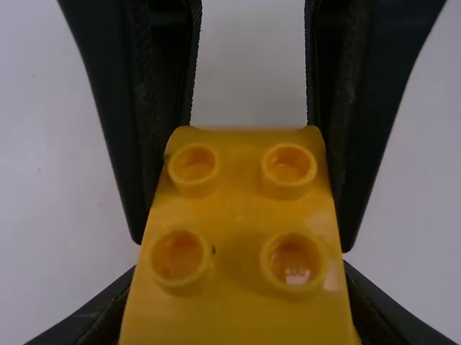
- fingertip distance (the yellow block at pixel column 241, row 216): 51 mm
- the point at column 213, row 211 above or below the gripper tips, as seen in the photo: above
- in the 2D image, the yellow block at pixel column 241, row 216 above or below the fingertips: above
